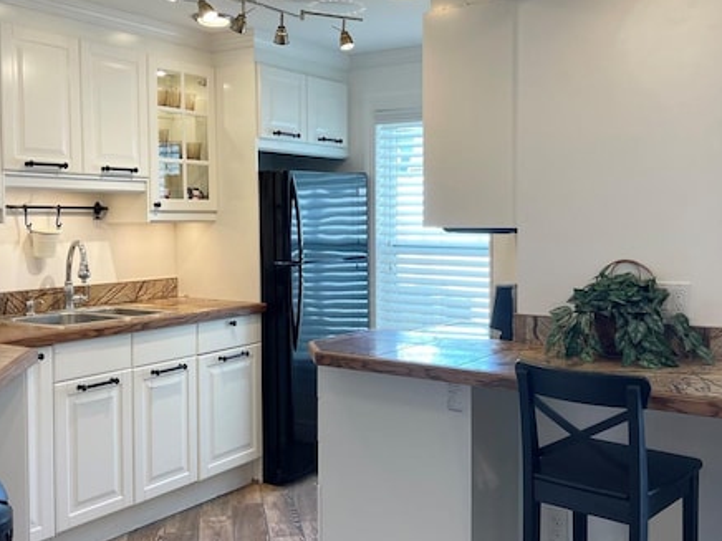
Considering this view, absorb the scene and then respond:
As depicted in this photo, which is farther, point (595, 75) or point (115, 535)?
point (115, 535)

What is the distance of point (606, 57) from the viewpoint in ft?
7.86

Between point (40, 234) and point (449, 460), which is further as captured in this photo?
point (40, 234)

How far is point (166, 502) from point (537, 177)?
7.59ft

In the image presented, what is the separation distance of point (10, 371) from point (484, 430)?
4.77 ft

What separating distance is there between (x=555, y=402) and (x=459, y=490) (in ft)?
1.44

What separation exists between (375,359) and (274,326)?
166 centimetres

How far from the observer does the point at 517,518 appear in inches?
104

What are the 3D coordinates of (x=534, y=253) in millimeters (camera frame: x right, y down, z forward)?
(584, -56, 2580)

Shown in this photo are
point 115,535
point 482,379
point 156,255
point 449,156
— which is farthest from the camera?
point 156,255

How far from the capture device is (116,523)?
3413 millimetres

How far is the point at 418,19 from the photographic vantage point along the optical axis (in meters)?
3.67

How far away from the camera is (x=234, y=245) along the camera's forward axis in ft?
13.2

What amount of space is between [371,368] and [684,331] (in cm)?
93

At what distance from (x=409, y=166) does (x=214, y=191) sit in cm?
113

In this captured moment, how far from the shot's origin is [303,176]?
12.9 ft

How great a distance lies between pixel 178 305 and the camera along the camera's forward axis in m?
3.94

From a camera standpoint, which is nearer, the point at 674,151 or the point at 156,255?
the point at 674,151

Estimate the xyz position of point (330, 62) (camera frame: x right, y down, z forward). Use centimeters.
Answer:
(-17, -120, 441)

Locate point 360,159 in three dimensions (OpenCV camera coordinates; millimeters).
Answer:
(-4, -662, 4583)

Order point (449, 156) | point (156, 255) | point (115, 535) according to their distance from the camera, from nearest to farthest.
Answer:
point (449, 156)
point (115, 535)
point (156, 255)

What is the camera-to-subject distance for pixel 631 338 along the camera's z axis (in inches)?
86.0

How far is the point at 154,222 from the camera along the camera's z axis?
3844 millimetres
